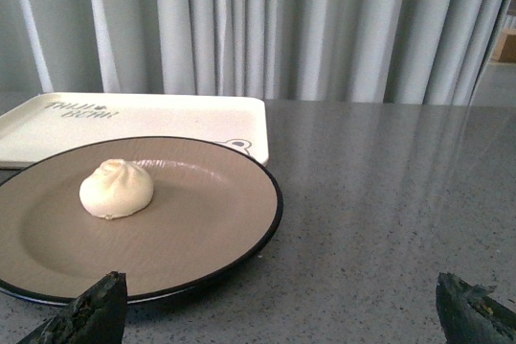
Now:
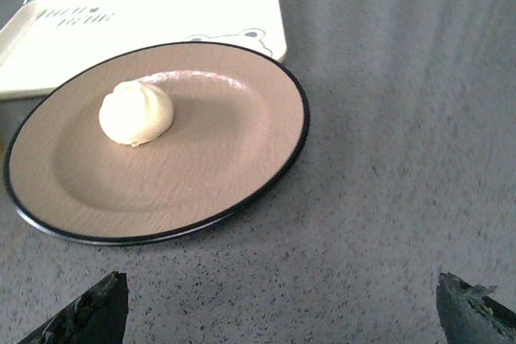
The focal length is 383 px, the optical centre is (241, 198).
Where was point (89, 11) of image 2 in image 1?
[95, 108]
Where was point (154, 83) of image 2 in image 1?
[139, 166]
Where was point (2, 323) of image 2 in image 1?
out of view
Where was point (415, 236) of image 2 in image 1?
[381, 339]
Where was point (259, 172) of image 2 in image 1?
[227, 253]
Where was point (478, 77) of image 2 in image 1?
[441, 201]
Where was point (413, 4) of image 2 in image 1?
[384, 138]
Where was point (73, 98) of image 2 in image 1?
[58, 169]
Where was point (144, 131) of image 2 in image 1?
[120, 205]
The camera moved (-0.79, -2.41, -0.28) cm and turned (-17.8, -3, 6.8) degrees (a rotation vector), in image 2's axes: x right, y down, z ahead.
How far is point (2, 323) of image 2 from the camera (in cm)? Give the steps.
In image 1: out of view, so can't triangulate
Estimated depth ≈ 24.0 cm
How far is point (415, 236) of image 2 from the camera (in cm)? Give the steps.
In image 1: (381, 339)
Lens distortion: small
Without the rotation = (381, 339) rotated by (17.8, 3, -6.8) degrees = (404, 198)
Disparity in y = 198 − 236 = -38 px
Pixels from centre = 198 − 198 = 0 px
Depth = (focal length × move down − pixels from centre × move ahead) / disparity = (383 × (-2.41) − 0 × (-0.28)) / (-38) = (-923.03 − 0) / (-38) = -923.03 / (-38) = 24.3 cm
